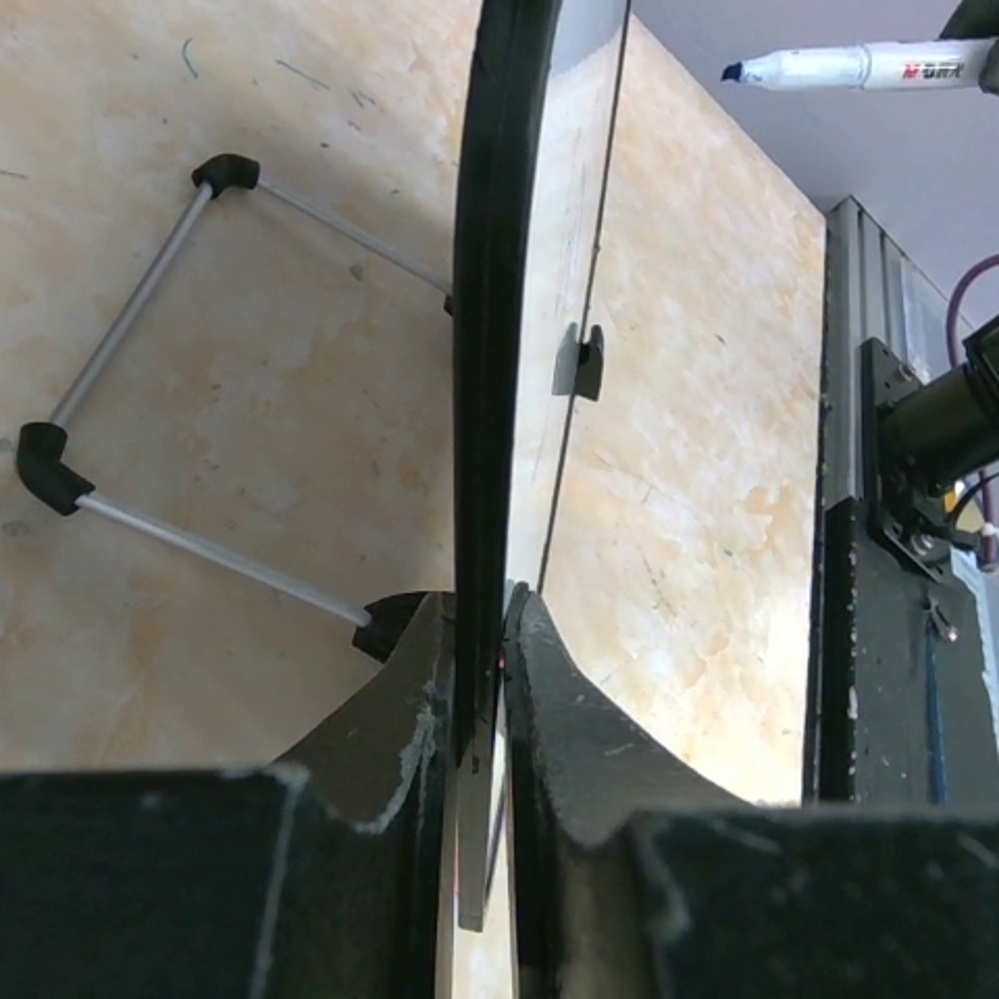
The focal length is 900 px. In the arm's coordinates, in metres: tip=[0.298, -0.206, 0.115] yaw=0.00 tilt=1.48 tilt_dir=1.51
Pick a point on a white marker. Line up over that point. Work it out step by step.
White marker: at (885, 63)
Going straight down, the gripper lands at: (248, 780)
Error right in the picture ≈ 0.062 m
Error up in the picture ≈ 0.123 m
Picture right, in the arm's axes = (cos(yaw), sin(yaw)) = (cos(0.00), sin(0.00)) = (1.000, 0.000)
Picture up, in the arm's axes = (-sin(yaw), cos(yaw)) = (0.000, 1.000)
Move = error right × picture right + error up × picture up = 0.062 × (1.000, 0.000) + 0.123 × (0.000, 1.000) = (0.062, 0.123) m
New position = tip + move = (0.298, -0.206) + (0.062, 0.123) = (0.360, -0.083) m
Distance to move = √(0.062² + 0.123²) = 0.138 m
Lined up already (within 0.02 m)? 0.138 ≥ 0.02, so no
